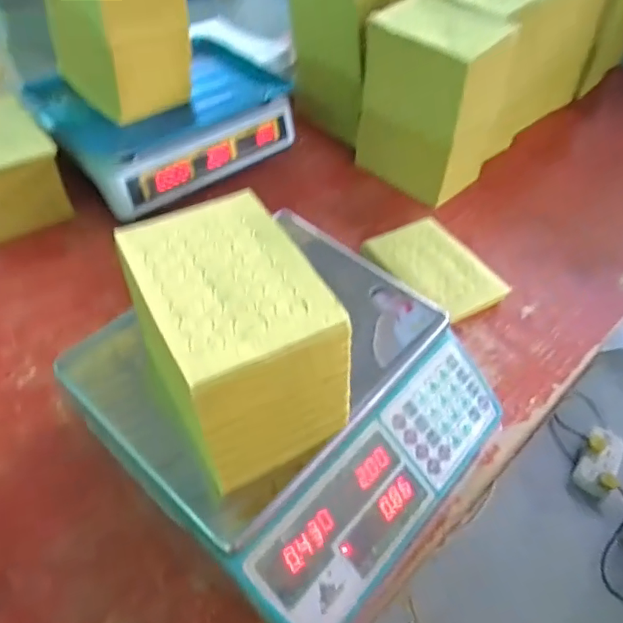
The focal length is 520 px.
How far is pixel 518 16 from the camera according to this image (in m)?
0.675

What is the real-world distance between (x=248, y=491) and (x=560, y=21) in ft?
2.623

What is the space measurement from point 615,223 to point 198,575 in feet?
2.475

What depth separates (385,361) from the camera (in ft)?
1.543

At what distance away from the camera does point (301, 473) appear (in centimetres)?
40.6

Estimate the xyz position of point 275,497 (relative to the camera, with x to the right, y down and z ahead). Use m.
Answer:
(-0.027, 0.140, 0.396)

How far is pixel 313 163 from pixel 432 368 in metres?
0.454

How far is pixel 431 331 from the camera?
0.499m

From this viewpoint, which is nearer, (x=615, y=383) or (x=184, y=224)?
(x=184, y=224)

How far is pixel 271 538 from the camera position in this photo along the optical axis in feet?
1.286

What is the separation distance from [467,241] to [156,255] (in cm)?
48.3

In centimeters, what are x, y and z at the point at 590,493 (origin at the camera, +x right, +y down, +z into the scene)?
(76.0, 49.7, 142.8)

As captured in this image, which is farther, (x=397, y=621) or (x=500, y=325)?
(x=397, y=621)

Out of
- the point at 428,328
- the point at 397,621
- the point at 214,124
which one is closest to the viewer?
the point at 428,328

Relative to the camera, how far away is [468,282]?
2.133ft

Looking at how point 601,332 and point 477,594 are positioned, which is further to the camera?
point 477,594

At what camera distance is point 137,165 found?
2.219 ft

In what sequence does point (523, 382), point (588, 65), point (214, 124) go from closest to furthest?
1. point (523, 382)
2. point (214, 124)
3. point (588, 65)

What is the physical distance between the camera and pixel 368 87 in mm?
738

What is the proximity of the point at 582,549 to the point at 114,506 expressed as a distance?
49.15 inches

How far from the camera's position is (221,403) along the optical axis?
33.7cm

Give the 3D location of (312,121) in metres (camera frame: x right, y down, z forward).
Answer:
(0.001, -0.343, 0.935)

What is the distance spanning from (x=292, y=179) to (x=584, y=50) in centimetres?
56.8
